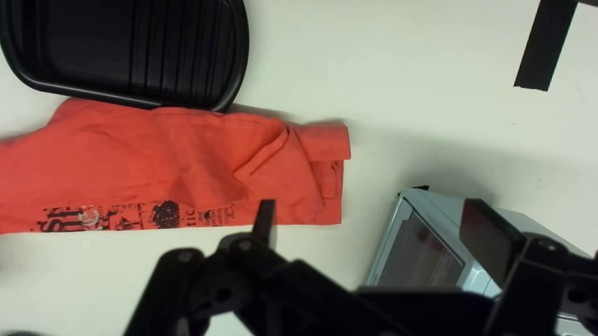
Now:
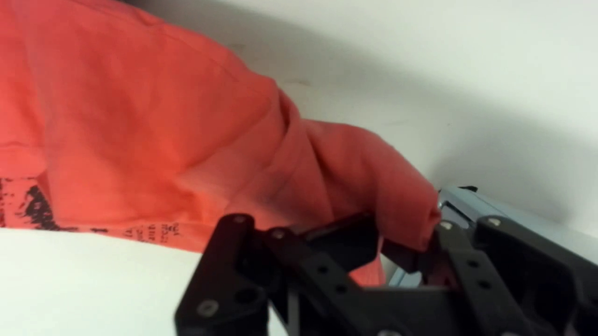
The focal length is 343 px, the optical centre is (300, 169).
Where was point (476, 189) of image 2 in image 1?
[427, 188]
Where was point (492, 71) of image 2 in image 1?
[425, 118]
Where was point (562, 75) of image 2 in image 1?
[470, 114]
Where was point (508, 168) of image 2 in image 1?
[448, 171]
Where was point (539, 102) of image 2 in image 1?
[459, 131]
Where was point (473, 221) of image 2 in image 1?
[414, 206]
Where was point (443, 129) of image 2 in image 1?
[402, 154]
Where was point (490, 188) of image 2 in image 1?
[439, 184]
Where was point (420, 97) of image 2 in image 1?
[384, 138]
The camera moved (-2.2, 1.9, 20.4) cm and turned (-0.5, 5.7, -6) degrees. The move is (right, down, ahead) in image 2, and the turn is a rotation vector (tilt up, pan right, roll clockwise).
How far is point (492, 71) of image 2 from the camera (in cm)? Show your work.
Match in image 1: (425, 118)
Lens distortion: small
With the camera's turn undone = (425, 118) rotated by (0.5, -5.7, 6) degrees = (392, 128)
Disparity in x = 392 − 492 = -100 px
Pixels from centre = 392 − 300 = 92 px
Depth = (focal length × move right − pixels from centre × move ahead) / disparity = (343 × (-2.2) − 92 × 20.4) / (-100) = (-754.6 − 1876.8) / (-100) = -2631.4 / (-100) = 26.3 cm
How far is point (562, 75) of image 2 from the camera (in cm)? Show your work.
Match in image 1: (470, 114)
Lens distortion: small
With the camera's turn undone = (470, 114) rotated by (0.5, -5.7, 6) degrees = (434, 129)
Disparity in x = 434 − 562 = -128 px
Pixels from centre = 434 − 300 = 134 px
Depth = (focal length × move right − pixels from centre × move ahead) / disparity = (343 × (-2.2) − 134 × 20.4) / (-128) = (-754.6 − 2733.6) / (-128) = -3488.2 / (-128) = 27.3 cm
